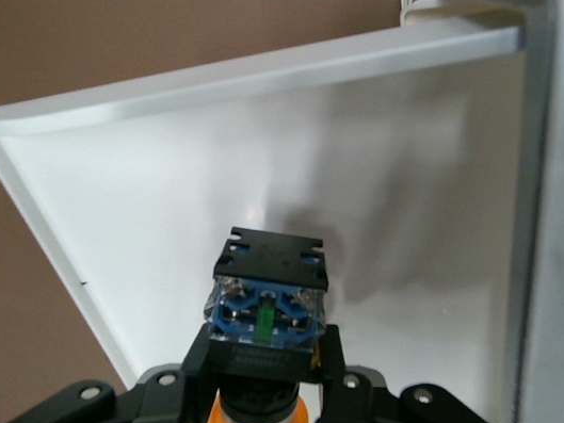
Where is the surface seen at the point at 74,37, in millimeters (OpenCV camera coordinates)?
(-186, -156, 369)

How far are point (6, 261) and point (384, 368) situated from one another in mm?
502

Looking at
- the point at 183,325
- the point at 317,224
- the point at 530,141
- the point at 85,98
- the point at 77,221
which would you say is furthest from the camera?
the point at 183,325

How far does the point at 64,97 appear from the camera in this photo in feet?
0.524

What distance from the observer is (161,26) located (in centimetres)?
35.2

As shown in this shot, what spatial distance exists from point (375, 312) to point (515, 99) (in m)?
0.116

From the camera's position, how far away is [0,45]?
0.384 m

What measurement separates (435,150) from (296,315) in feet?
0.268

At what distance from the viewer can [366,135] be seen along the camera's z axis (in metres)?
0.158

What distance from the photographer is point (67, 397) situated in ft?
0.363

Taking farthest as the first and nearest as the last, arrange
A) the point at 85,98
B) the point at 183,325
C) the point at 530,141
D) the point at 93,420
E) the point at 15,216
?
the point at 15,216 > the point at 183,325 > the point at 85,98 > the point at 93,420 > the point at 530,141

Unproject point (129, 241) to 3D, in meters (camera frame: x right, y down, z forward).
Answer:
(-0.075, 0.015, 0.206)

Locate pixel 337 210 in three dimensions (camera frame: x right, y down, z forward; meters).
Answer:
(0.024, -0.001, 0.178)

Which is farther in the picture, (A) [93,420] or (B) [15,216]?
(B) [15,216]

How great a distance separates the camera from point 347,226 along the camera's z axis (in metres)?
0.181

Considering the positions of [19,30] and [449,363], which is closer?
[449,363]

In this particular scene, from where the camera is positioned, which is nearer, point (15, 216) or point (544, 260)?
point (544, 260)

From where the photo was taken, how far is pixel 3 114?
16.0 centimetres

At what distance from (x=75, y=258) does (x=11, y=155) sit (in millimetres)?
60

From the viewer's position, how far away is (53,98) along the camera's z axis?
6.44 inches

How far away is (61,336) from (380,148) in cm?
57.8

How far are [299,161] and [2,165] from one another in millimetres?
132

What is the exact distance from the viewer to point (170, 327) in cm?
23.4
